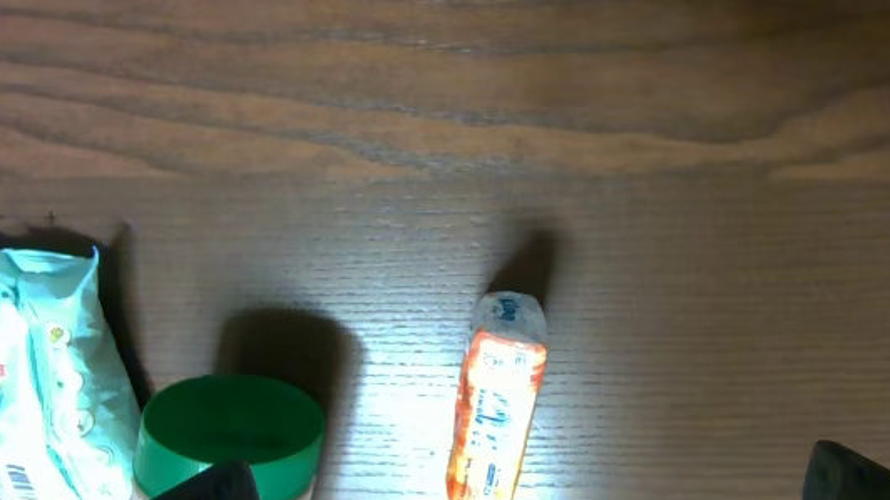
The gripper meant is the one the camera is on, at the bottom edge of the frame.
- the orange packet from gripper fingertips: 97 millimetres
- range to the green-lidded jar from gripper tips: 150 millimetres
